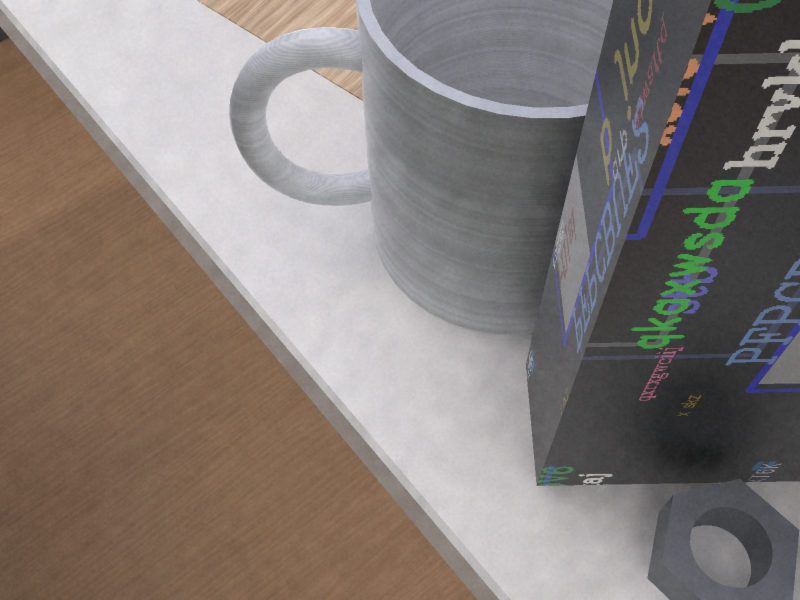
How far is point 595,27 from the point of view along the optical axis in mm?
269

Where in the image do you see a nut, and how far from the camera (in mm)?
[742,522], 241 mm

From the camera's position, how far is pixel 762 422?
0.710ft

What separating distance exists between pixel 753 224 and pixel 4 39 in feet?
4.996

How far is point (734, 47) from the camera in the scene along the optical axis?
11.1 cm

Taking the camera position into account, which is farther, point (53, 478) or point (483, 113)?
point (53, 478)

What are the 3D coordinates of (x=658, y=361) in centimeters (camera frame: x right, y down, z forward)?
(5.3, 1.3, 18.7)

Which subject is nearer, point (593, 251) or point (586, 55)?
point (593, 251)

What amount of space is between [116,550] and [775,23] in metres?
1.055

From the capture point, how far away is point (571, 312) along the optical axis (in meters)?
0.196

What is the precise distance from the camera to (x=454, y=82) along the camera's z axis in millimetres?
297

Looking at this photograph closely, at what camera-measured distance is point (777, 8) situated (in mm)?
105

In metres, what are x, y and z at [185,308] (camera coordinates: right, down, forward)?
(-0.282, 0.011, 1.200)

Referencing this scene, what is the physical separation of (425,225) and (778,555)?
12.3cm

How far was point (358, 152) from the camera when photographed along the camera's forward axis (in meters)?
0.317

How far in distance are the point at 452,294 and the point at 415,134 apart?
0.211ft

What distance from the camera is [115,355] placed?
1167 millimetres

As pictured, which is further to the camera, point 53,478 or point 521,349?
point 53,478
